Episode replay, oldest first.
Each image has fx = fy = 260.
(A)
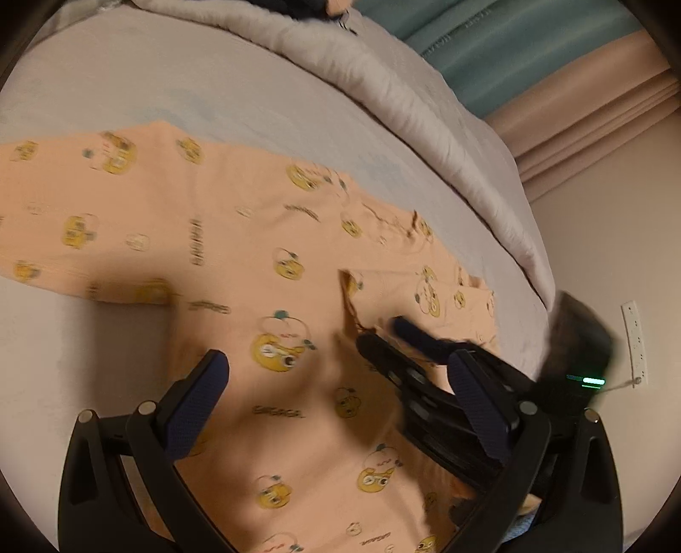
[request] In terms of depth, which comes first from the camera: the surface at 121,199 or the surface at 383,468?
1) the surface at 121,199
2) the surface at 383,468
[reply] 1
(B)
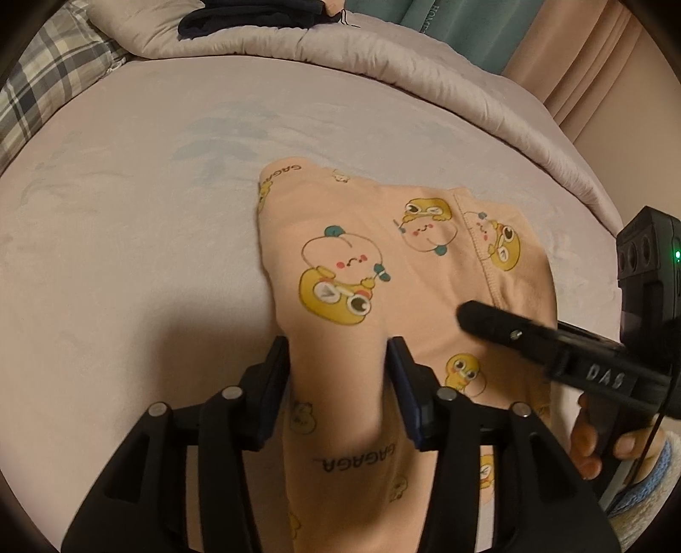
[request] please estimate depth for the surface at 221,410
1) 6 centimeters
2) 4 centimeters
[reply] 1
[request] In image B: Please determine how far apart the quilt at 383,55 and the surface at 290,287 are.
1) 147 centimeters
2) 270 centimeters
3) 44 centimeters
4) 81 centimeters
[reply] 3
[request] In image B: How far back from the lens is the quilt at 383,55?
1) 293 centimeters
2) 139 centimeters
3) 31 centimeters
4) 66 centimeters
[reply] 3
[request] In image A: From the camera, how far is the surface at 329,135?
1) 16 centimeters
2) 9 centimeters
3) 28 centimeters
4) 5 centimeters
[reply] 3
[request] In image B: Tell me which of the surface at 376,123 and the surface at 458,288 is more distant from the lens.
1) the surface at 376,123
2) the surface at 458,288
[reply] 1
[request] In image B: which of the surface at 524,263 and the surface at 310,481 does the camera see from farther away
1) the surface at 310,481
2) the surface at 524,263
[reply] 2
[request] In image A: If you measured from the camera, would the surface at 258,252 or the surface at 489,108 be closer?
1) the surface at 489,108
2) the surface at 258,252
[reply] 2
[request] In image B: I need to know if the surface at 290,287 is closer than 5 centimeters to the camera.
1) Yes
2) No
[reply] 2
